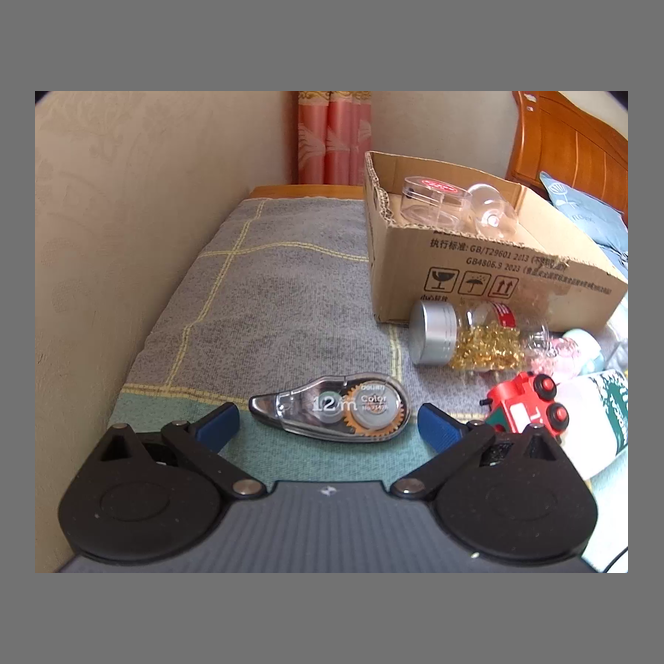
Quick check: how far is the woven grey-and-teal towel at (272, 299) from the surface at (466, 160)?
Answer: I'd say 137.1 cm.
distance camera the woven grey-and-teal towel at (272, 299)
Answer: The woven grey-and-teal towel at (272, 299) sits about 20.6 cm away.
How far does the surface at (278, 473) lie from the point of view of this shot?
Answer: Its depth is about 12.8 cm.
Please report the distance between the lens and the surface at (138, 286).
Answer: Close to 17.9 cm.
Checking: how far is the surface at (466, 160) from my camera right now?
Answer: Around 101.5 cm.
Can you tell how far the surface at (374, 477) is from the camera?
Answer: I'd estimate 12.8 cm.
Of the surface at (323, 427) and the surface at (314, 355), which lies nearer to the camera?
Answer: That would be the surface at (323, 427).
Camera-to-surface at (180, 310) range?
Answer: I'd estimate 20.3 cm.
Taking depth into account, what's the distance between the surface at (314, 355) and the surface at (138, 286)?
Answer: Looks like 15.1 cm.
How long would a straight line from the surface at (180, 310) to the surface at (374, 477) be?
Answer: Estimated: 18.8 cm.
